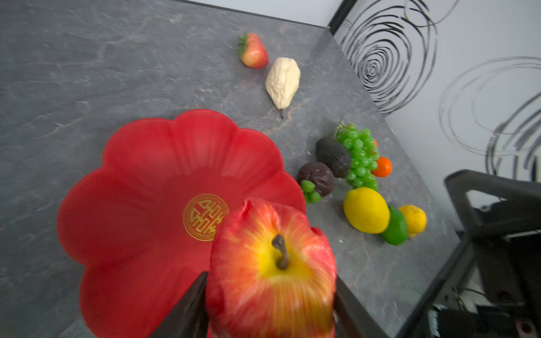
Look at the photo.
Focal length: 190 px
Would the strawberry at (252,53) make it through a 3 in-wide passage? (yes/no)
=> yes
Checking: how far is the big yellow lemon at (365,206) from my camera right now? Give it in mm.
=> 323
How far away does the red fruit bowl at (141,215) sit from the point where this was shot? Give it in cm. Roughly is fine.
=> 22
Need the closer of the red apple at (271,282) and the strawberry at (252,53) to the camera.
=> red apple
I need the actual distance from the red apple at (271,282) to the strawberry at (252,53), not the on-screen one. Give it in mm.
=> 400
